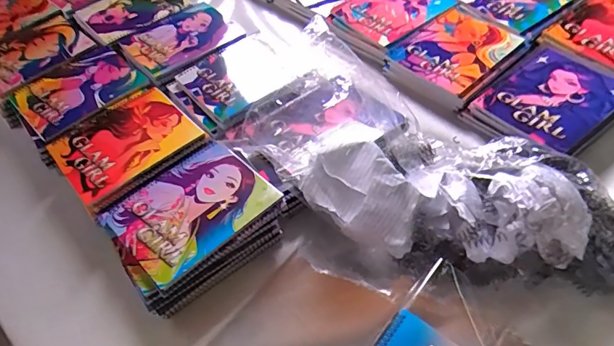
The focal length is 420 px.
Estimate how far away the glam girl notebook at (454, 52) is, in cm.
74.2
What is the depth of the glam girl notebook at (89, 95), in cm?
72.7
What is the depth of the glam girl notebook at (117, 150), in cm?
64.0
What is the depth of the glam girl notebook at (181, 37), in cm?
79.0
